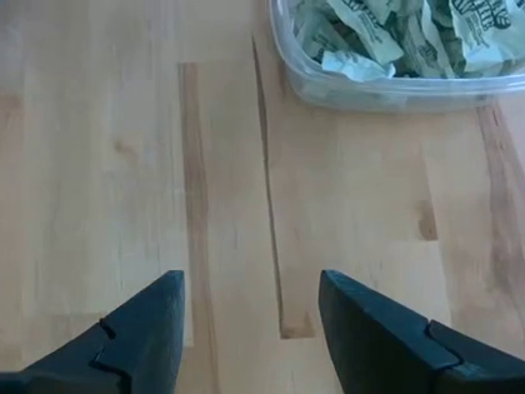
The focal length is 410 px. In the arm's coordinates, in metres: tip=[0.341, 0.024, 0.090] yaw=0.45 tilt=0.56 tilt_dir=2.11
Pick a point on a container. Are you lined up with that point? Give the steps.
Container: at (323, 88)
Where the gripper would land: (254, 299)
Offset right in the image ≈ 0.033 m
Offset up in the image ≈ 0.095 m
Image right, in the arm's axes = (cos(yaw), sin(yaw)) = (cos(0.45), sin(0.45)) = (0.900, 0.435)
Image up, in the arm's axes = (-sin(yaw), cos(yaw)) = (-0.435, 0.900)
Move = offset right × image right + offset up × image up = 0.033 × (0.900, 0.435) + 0.095 × (-0.435, 0.900) = (-0.012, 0.100) m
Goal = tip + move = (0.341, 0.024) + (-0.012, 0.100) = (0.329, 0.124) m
Length of the move = √((-0.012)² + 0.100²) = 0.101 m
Lined up (within 0.02 m)? 0.101 ≥ 0.02, so no
